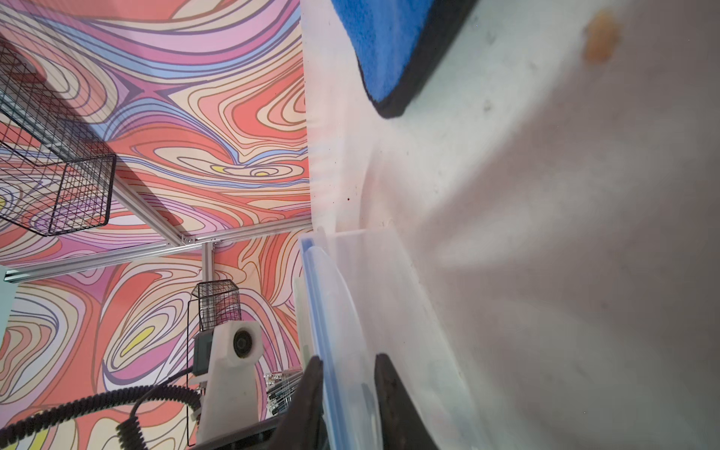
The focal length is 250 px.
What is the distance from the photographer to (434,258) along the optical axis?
0.116 metres

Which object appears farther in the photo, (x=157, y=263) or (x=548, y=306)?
(x=157, y=263)

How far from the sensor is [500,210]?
7.3cm

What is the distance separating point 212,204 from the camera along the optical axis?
760mm

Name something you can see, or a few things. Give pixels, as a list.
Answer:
- small lunch box (392, 297)

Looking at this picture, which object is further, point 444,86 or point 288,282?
point 288,282

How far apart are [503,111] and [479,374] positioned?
0.290 feet

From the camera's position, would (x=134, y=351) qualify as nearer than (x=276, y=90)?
No

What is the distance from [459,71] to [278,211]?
0.848 meters

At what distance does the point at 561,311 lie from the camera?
6.1 cm

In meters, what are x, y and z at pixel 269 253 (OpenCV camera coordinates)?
(-0.278, 0.092, 0.895)

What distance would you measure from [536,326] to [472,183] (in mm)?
43

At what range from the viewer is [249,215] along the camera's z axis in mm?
859

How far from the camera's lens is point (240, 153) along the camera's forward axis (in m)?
0.619

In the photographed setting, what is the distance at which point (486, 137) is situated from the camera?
0.073m

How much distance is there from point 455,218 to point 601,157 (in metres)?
0.049

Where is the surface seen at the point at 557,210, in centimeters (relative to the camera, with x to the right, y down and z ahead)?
(4.8, -0.3, 5.8)

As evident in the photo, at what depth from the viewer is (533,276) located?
67 mm
